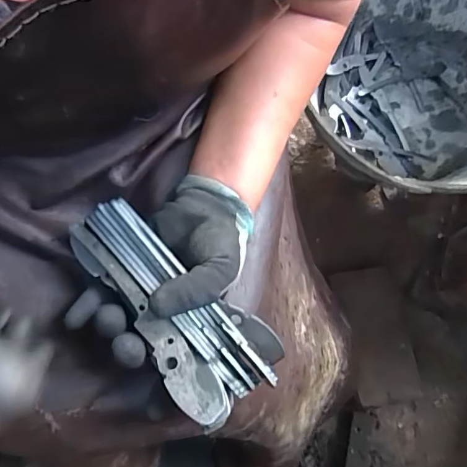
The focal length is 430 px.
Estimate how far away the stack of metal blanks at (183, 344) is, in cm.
31.0
